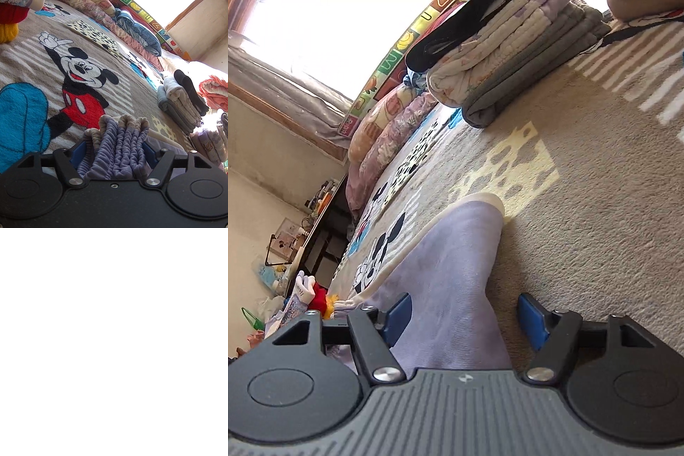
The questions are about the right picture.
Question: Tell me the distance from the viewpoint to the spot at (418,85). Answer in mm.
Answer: Depth: 1042 mm.

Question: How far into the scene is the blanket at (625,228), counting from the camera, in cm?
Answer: It's about 11.0 cm away.

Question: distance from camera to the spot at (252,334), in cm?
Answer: I'd estimate 109.5 cm.

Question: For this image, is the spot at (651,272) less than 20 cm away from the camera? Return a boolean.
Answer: True

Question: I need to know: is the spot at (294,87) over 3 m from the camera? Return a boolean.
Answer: False

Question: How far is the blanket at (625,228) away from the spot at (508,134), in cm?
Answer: 20.4 cm

